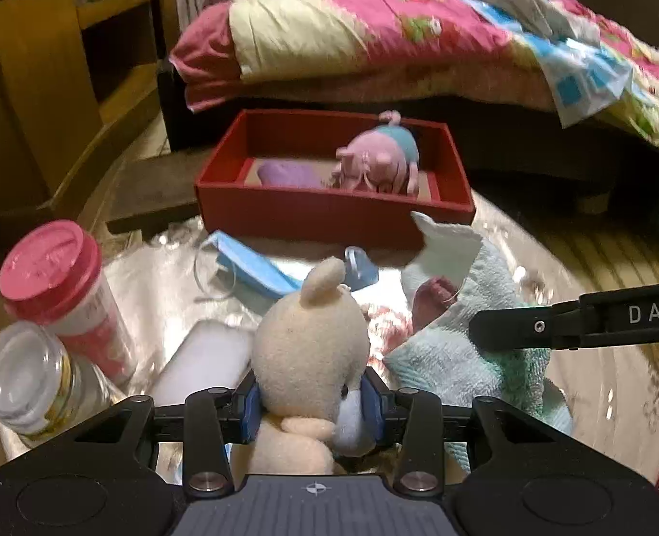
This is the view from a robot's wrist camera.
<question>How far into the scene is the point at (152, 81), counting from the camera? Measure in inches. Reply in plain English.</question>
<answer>The estimated depth of the point at (152, 81) from the camera is 42.0 in.</answer>
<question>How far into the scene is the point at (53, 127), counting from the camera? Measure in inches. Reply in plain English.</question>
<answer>The estimated depth of the point at (53, 127) from the camera is 23.2 in.</answer>
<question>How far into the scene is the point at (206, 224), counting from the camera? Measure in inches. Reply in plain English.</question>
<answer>The estimated depth of the point at (206, 224) from the camera is 14.9 in.</answer>
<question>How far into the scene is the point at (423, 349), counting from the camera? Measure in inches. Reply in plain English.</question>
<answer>The estimated depth of the point at (423, 349) from the camera is 6.5 in.</answer>
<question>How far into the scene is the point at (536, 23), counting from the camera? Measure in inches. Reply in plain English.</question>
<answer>The estimated depth of the point at (536, 23) from the camera is 20.2 in.</answer>
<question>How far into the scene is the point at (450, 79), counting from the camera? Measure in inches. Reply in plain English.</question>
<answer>The estimated depth of the point at (450, 79) from the camera is 20.8 in.</answer>
